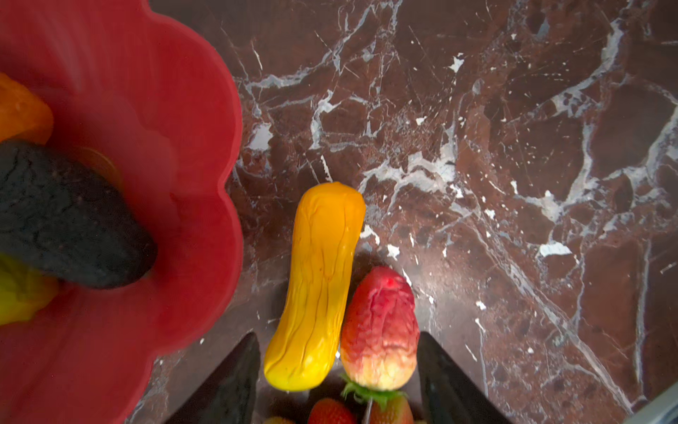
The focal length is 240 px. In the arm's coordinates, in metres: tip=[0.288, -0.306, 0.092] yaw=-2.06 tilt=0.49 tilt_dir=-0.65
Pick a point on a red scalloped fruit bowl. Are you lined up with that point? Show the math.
Red scalloped fruit bowl: at (135, 84)
Where the gripper would land: (329, 308)
Error right in the image ≈ -0.122 m
Error up in the image ≈ 0.129 m
Image right, in the arm's axes = (cos(yaw), sin(yaw)) = (cos(-2.06), sin(-2.06)) = (-0.470, -0.883)
Image up, in the arm's axes = (-sin(yaw), cos(yaw)) = (0.883, -0.470)
Move = error right · image right + error up · image up = -0.122 · (-0.470, -0.883) + 0.129 · (0.883, -0.470) = (0.171, 0.047) m
Goal = tip + move = (0.288, -0.306) + (0.171, 0.047) = (0.459, -0.259) m
Distance to move = √(0.171² + 0.047²) = 0.177 m
Lined up (within 0.02 m)? 0.177 ≥ 0.02, so no
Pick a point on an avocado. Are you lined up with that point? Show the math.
Avocado: at (71, 230)
Where the gripper would land: (329, 308)
Error right in the image ≈ -0.131 m
Error up in the image ≈ 0.044 m
Image right, in the arm's axes = (cos(yaw), sin(yaw)) = (cos(-2.06), sin(-2.06)) = (-0.470, -0.883)
Image up, in the arm's axes = (-sin(yaw), cos(yaw)) = (0.883, -0.470)
Move = error right · image right + error up · image up = -0.131 · (-0.470, -0.883) + 0.044 · (0.883, -0.470) = (0.100, 0.095) m
Goal = tip + move = (0.288, -0.306) + (0.100, 0.095) = (0.388, -0.211) m
Distance to move = √(0.100² + 0.095²) = 0.138 m
Lined up (within 0.02 m)? 0.138 ≥ 0.02, so no
